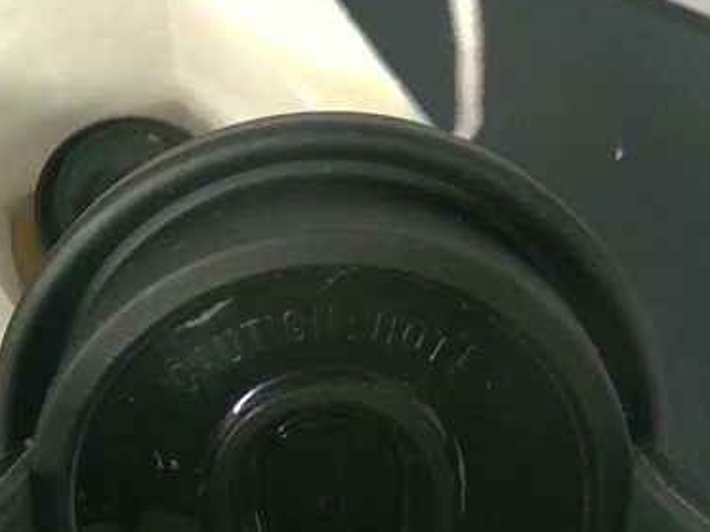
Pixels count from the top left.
The takeout coffee at pixel (327,431): nearer than 30mm to the end effector's fingertips? (yes/no) Yes
